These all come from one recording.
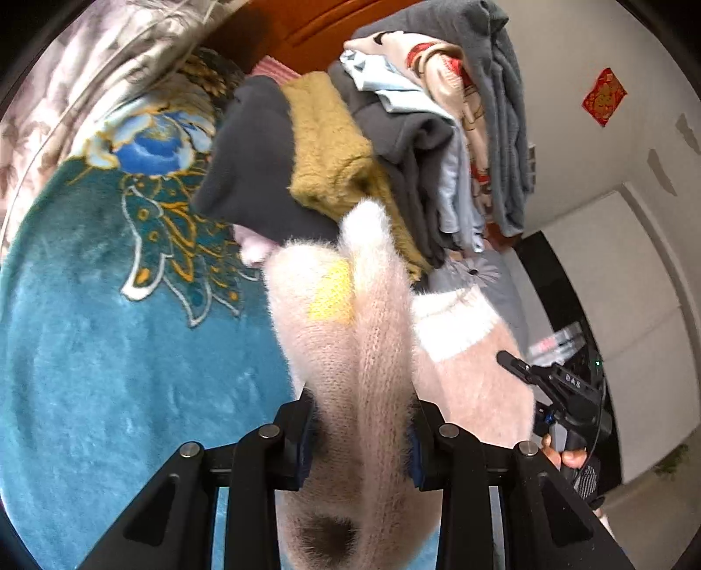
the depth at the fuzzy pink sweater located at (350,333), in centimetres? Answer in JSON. {"answer_cm": 10.1}
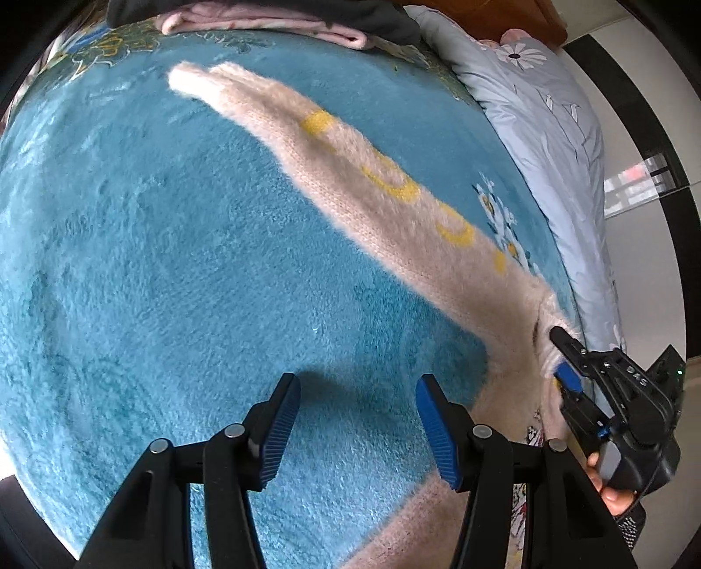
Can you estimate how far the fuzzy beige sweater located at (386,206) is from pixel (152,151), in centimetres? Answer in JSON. {"answer_cm": 14.3}
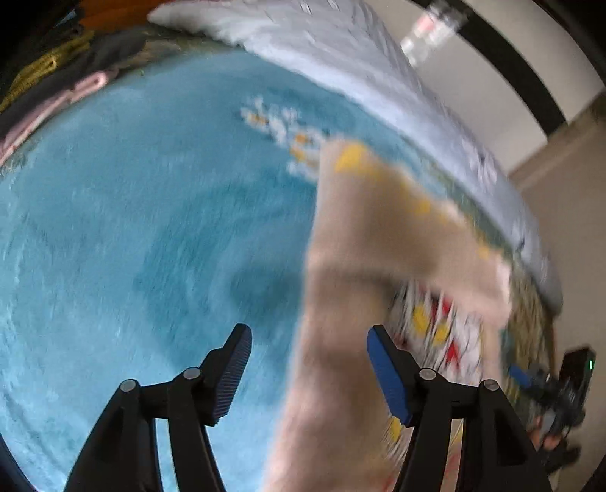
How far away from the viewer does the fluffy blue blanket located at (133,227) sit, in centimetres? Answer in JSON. {"answer_cm": 12.1}
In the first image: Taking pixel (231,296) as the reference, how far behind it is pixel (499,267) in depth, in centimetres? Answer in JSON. {"answer_cm": 88.9}
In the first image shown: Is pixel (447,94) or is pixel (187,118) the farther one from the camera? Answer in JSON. {"answer": "pixel (187,118)"}
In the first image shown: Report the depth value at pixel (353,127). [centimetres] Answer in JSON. {"answer_cm": 14.0}
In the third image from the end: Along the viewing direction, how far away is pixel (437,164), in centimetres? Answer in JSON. {"answer_cm": 16.5}
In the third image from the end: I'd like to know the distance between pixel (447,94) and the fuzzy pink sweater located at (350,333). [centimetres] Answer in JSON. {"answer_cm": 15.3}
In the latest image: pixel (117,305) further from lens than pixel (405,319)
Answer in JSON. {"answer": false}
